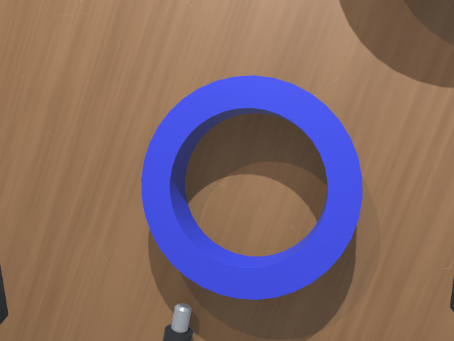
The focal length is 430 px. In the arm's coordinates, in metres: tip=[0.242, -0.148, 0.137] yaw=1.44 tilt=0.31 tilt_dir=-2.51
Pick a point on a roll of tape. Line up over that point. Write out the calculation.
Roll of tape: pixel (180, 221)
Where the gripper would land: (278, 212)
Error right in the image ≈ -0.048 m
Error up in the image ≈ -0.002 m
Image right, in the arm's axes = (cos(yaw), sin(yaw)) = (cos(1.44), sin(1.44)) = (0.130, 0.991)
Image up, in the arm's axes = (-sin(yaw), cos(yaw)) = (-0.991, 0.130)
Move = error right × image right + error up × image up = -0.048 × (0.130, 0.991) + (-0.002) × (-0.991, 0.130) = (-0.004, -0.048) m
Goal = tip + move = (0.242, -0.148) + (-0.004, -0.048) = (0.238, -0.196) m
Distance to move = √((-0.004)² + (-0.048)²) = 0.048 m
Already lined up (within 0.02 m)? 0.048 ≥ 0.02, so no
